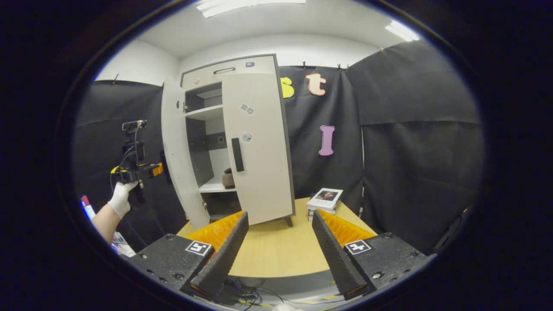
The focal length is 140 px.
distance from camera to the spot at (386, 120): 77 centimetres
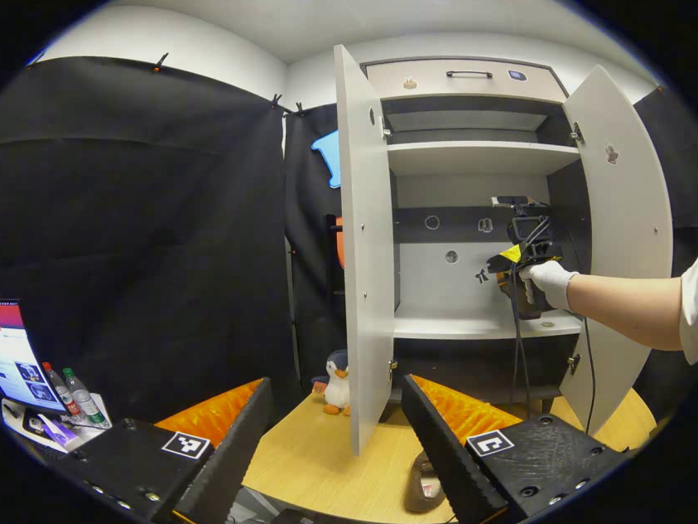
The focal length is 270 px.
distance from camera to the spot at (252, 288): 95 centimetres
